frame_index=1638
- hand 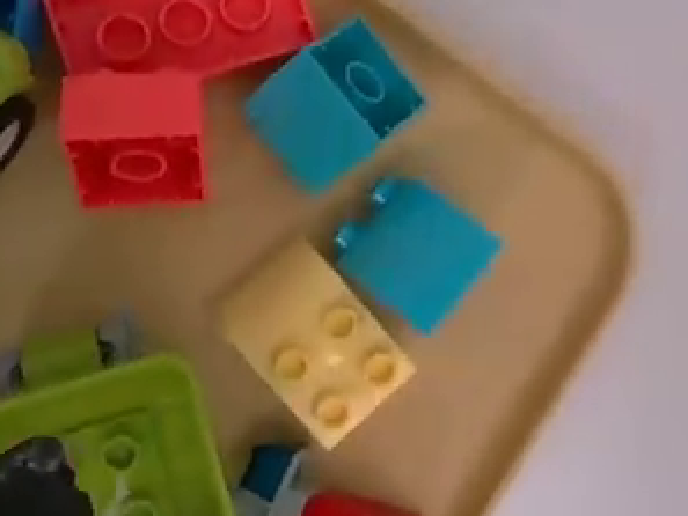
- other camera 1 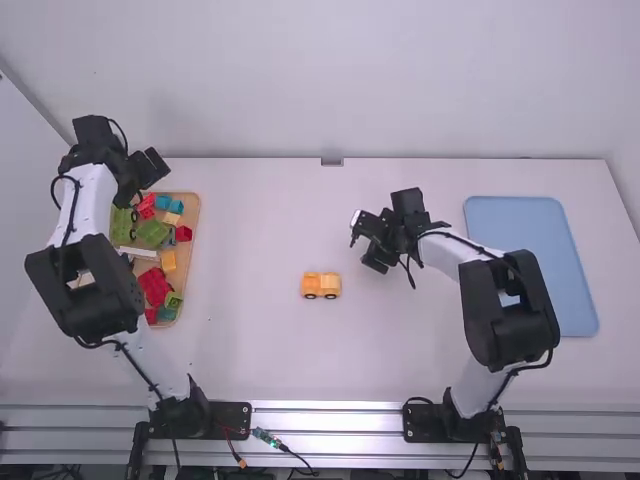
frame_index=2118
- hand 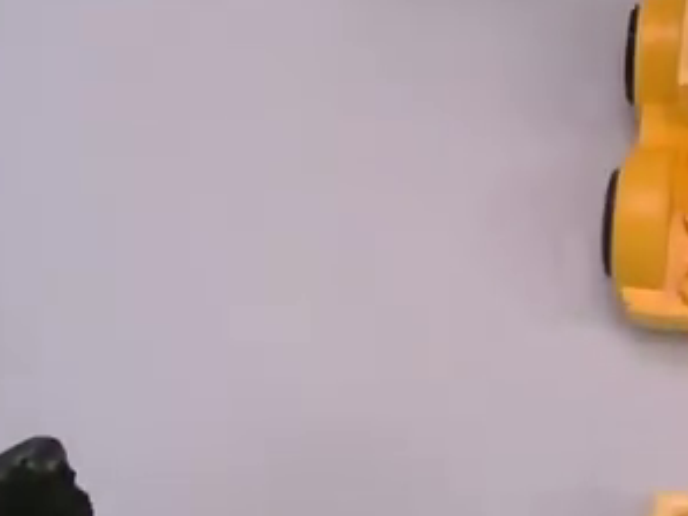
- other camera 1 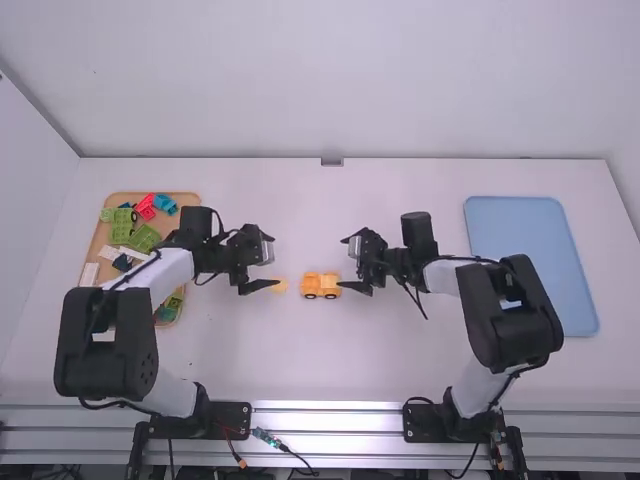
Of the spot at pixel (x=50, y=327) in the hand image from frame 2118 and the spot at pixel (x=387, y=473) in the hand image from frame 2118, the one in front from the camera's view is the spot at pixel (x=387, y=473) in the hand image from frame 2118.
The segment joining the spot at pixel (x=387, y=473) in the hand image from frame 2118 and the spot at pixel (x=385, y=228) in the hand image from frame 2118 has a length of 2.5 inches.
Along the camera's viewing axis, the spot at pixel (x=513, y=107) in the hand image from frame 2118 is 9.7 inches out.
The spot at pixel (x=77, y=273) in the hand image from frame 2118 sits 10.8 inches from the camera.
